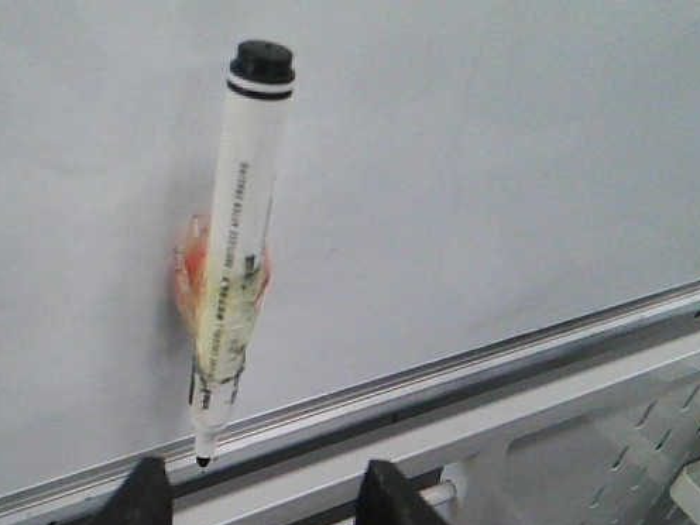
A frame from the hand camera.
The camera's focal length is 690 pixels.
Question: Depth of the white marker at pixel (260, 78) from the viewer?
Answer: About 0.160 m.

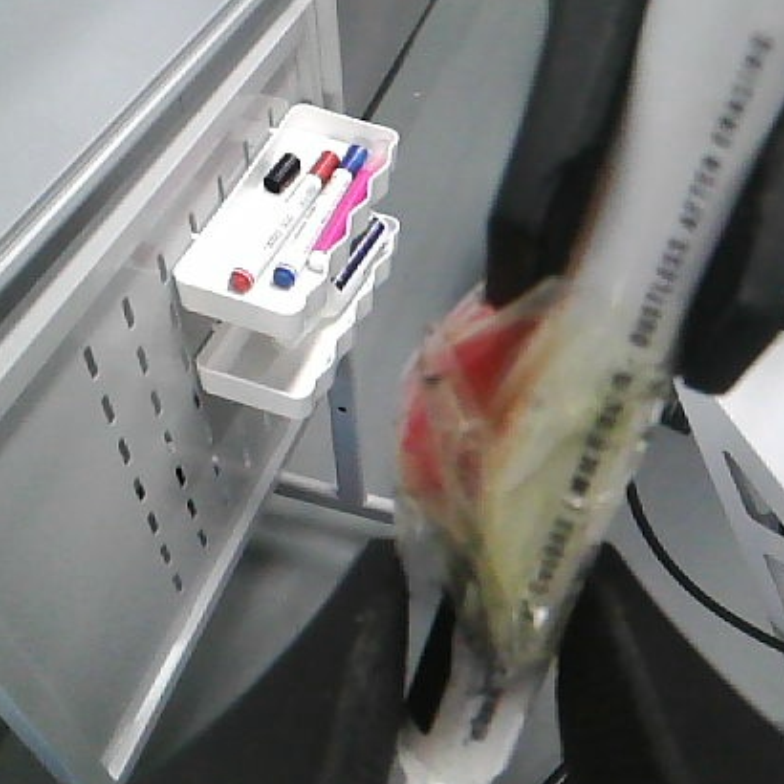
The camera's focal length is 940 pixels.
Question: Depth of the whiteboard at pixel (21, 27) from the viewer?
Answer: About 0.396 m.

